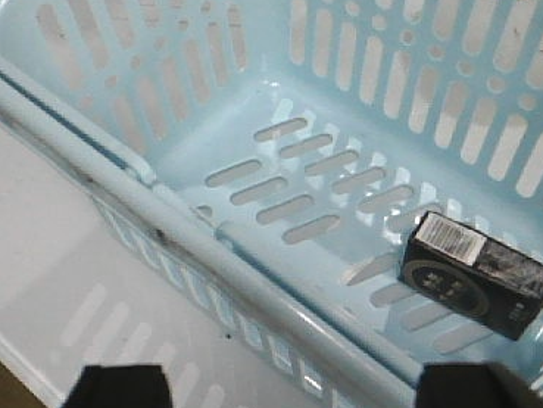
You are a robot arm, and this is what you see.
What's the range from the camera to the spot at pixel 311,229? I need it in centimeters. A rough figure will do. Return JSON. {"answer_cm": 44}
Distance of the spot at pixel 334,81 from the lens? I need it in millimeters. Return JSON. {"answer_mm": 476}
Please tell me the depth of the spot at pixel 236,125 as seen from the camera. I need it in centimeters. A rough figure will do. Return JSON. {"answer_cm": 49}
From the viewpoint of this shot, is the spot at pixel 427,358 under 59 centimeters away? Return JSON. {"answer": true}
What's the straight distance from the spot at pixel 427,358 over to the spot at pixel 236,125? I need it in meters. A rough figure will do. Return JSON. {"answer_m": 0.20}
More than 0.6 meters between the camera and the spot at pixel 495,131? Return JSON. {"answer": false}
